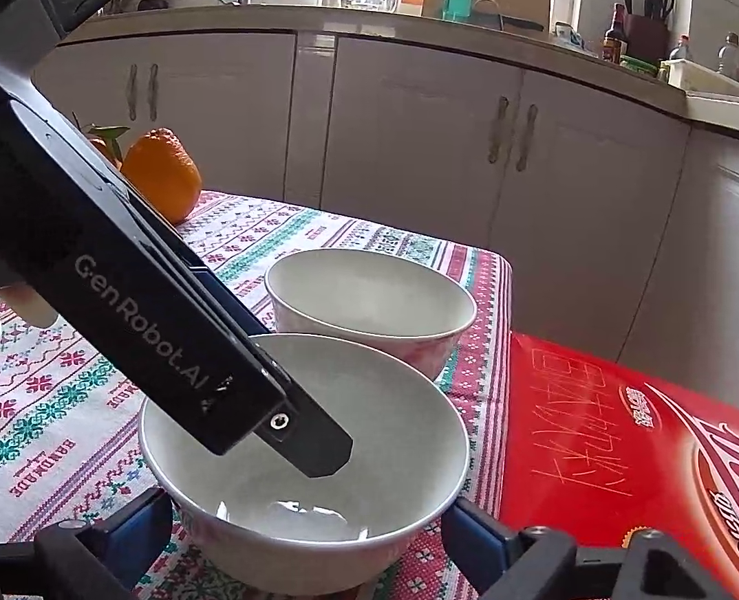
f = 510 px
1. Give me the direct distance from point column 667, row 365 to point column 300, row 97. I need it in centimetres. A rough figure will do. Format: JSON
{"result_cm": 91}
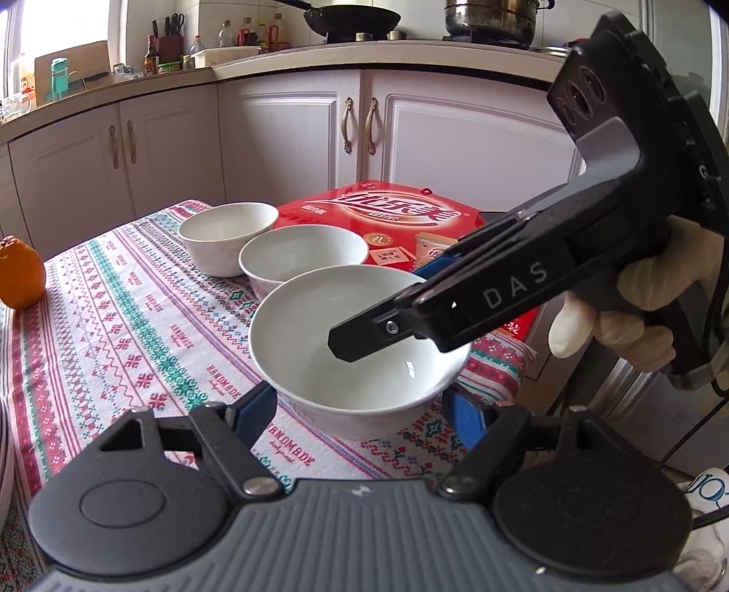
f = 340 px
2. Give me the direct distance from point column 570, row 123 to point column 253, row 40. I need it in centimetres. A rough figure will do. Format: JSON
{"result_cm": 150}
